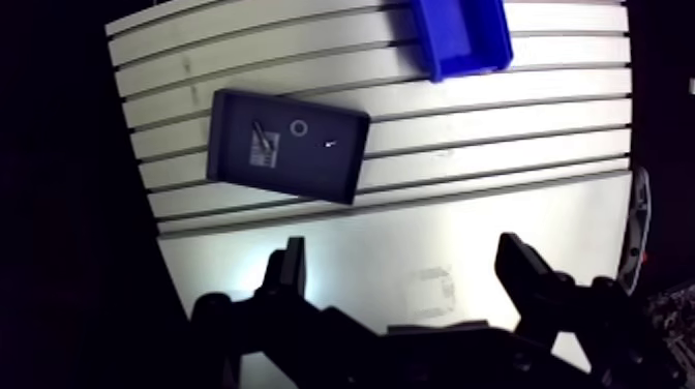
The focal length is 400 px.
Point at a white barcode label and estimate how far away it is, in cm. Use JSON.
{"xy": [264, 151], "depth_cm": 54.3}
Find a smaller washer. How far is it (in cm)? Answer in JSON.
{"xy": [298, 126], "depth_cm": 53.1}
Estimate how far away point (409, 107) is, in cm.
52.1
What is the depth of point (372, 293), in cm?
61.7
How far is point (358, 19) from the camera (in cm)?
48.1
